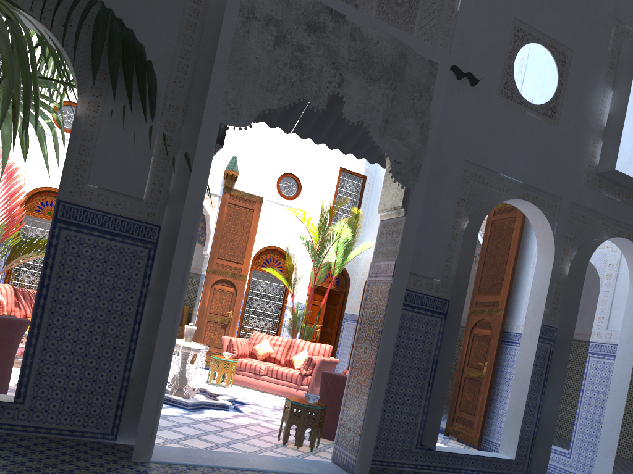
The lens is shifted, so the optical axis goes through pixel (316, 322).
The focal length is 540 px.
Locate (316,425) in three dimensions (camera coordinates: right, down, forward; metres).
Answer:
(0.00, 0.72, 3.77)

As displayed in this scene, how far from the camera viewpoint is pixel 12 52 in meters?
2.16

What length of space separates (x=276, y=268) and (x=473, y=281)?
12.6 ft

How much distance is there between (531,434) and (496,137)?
80.4 inches

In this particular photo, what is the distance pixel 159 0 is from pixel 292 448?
2752 mm

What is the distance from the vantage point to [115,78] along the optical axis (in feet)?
8.12

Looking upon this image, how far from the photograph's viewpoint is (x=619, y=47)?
3.90 m

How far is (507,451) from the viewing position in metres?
3.64

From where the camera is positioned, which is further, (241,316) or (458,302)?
(241,316)

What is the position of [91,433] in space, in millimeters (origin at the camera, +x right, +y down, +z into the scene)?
(-1101, 544, 2645)

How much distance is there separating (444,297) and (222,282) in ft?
15.0

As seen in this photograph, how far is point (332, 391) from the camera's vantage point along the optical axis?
4.18m

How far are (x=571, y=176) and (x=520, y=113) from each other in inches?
24.0

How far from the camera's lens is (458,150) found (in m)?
3.39

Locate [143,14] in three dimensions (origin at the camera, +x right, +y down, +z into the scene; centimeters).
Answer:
(-83, -148, 261)

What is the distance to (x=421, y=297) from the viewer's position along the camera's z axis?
11.0 feet

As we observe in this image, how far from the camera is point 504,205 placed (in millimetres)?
5498

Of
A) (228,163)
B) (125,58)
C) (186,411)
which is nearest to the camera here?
(125,58)

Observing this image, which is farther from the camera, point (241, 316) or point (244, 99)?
point (241, 316)

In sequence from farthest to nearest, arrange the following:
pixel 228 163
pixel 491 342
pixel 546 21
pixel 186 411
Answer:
1. pixel 228 163
2. pixel 491 342
3. pixel 186 411
4. pixel 546 21

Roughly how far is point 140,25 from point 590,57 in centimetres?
304

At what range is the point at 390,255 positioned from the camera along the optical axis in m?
3.03
